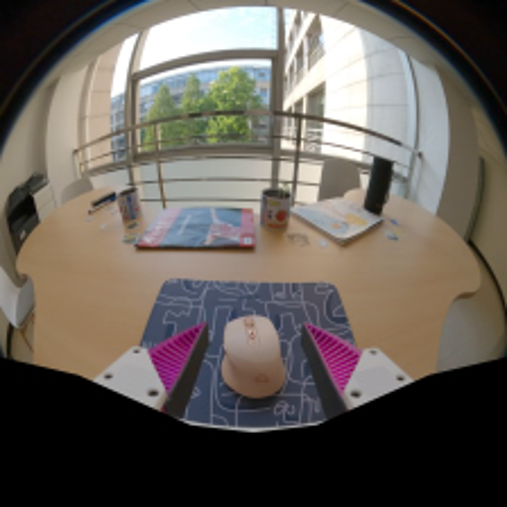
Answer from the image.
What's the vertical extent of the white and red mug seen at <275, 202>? The white and red mug seen at <275, 202> rises 8.8 centimeters from the work surface.
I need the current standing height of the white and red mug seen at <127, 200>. In this pose, the height of the white and red mug seen at <127, 200> is 8.6 centimeters.
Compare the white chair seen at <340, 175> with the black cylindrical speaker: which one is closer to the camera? For the white chair seen at <340, 175> versus the black cylindrical speaker, closer to the camera is the black cylindrical speaker.
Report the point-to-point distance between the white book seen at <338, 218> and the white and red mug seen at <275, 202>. A string stretched from the white book seen at <338, 218> to the white and red mug seen at <275, 202> would measure 22.5 centimeters.
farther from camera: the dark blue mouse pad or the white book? Looking at the dark blue mouse pad and the white book, the one further back is the white book.
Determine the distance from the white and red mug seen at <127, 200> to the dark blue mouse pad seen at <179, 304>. Measured point to point, the white and red mug seen at <127, 200> and the dark blue mouse pad seen at <179, 304> are 41.6 centimeters apart.
